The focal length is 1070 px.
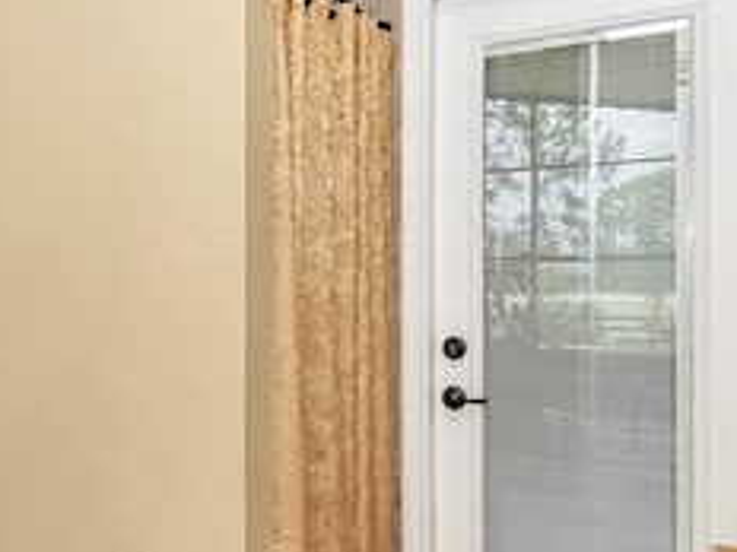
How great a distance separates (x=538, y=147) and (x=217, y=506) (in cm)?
133

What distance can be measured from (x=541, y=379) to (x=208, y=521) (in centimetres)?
114

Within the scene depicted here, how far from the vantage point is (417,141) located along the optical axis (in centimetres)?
284

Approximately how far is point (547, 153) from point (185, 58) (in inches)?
45.4

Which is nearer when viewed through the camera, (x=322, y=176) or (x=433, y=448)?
(x=322, y=176)

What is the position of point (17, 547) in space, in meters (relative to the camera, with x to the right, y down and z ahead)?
(-0.71, 0.56, 2.08)

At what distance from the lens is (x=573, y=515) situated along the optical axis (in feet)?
9.15

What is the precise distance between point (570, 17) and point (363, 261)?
80 cm

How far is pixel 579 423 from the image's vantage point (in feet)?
9.11

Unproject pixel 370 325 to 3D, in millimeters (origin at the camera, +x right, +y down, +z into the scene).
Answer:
(-7, 116, 2584)

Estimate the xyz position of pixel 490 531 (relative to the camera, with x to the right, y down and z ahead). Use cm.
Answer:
(29, 65, 285)

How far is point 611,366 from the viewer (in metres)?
2.75

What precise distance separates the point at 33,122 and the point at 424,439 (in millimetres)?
1337

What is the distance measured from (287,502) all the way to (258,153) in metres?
0.68

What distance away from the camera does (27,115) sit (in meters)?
2.06

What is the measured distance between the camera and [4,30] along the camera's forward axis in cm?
208

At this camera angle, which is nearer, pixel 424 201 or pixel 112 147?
pixel 112 147

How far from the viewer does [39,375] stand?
6.76ft

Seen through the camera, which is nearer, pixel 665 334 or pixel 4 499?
pixel 4 499

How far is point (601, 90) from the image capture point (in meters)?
2.76

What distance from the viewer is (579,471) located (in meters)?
2.78
